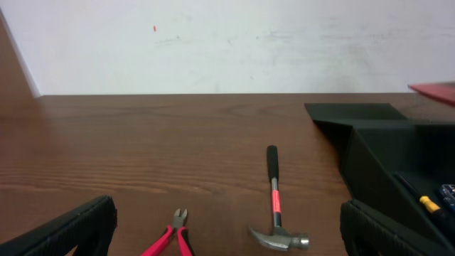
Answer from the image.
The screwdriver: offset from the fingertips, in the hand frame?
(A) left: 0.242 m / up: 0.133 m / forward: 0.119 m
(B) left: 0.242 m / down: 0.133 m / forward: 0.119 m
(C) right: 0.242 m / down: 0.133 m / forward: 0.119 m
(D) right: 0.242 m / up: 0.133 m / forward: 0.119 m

(C)

